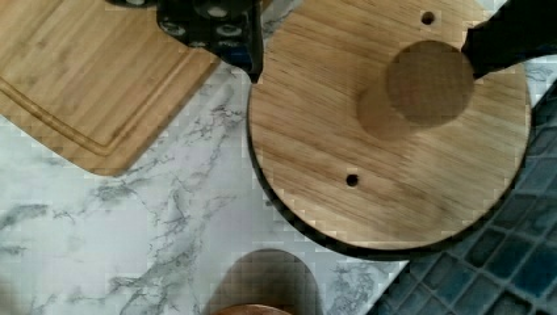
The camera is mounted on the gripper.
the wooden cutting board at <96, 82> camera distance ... 35 centimetres
